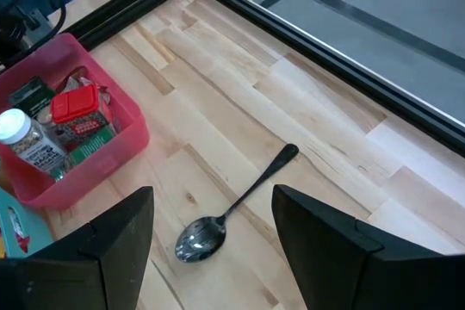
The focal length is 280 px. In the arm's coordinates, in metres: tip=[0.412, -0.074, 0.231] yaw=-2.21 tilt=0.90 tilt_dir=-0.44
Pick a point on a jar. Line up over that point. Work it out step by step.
Jar: at (27, 137)
Going straight down, the gripper lands at: (255, 273)
Gap right in the picture ≈ -0.258 m
Gap up in the picture ≈ 0.152 m
Picture right, in the arm's axes = (cos(yaw), sin(yaw)) = (cos(-2.21), sin(-2.21)) = (-0.597, -0.803)
Picture up, in the arm's axes = (-sin(yaw), cos(yaw)) = (0.803, -0.597)
Move = gap right × picture right + gap up × picture up = -0.258 × (-0.597, -0.803) + 0.152 × (0.803, -0.597) = (0.276, 0.116) m
Goal = tip + move = (0.412, -0.074) + (0.276, 0.116) = (0.688, 0.042) m
Distance to move = √(0.276² + 0.116²) = 0.299 m
Already lined up (within 0.02 m)? 0.299 ≥ 0.02, so no
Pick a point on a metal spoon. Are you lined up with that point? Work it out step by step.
Metal spoon: at (202, 238)
Going straight down, the gripper lands at: (255, 273)
Gap right in the picture ≈ -0.055 m
Gap up in the picture ≈ 0.037 m
Picture right, in the arm's axes = (cos(yaw), sin(yaw)) = (cos(-2.21), sin(-2.21)) = (-0.597, -0.803)
Picture up, in the arm's axes = (-sin(yaw), cos(yaw)) = (0.803, -0.597)
Move = gap right × picture right + gap up × picture up = -0.055 × (-0.597, -0.803) + 0.037 × (0.803, -0.597) = (0.063, 0.022) m
Goal = tip + move = (0.412, -0.074) + (0.063, 0.022) = (0.475, -0.052) m
Distance to move = √(0.063² + 0.022²) = 0.067 m
Lined up (within 0.02 m)? 0.067 ≥ 0.02, so no
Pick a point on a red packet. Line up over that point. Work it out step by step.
Red packet: at (75, 107)
Going straight down, the gripper lands at: (255, 273)
Gap right in the picture ≈ -0.206 m
Gap up in the picture ≈ 0.196 m
Picture right, in the arm's axes = (cos(yaw), sin(yaw)) = (cos(-2.21), sin(-2.21)) = (-0.597, -0.803)
Picture up, in the arm's axes = (-sin(yaw), cos(yaw)) = (0.803, -0.597)
Move = gap right × picture right + gap up × picture up = -0.206 × (-0.597, -0.803) + 0.196 × (0.803, -0.597) = (0.280, 0.048) m
Goal = tip + move = (0.412, -0.074) + (0.280, 0.048) = (0.692, -0.026) m
Distance to move = √(0.280² + 0.048²) = 0.284 m
Already lined up (within 0.02 m)? 0.284 ≥ 0.02, so no
